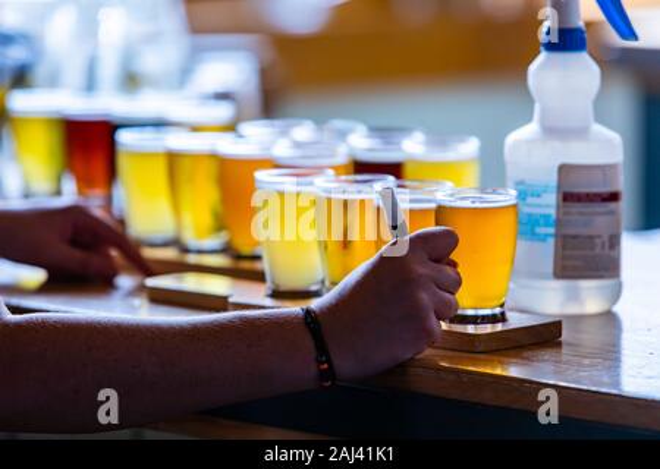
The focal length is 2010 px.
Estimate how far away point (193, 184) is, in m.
1.817
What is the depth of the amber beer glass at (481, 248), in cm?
147.1
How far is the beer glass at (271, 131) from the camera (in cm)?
184.6
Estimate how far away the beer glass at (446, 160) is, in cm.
166.7
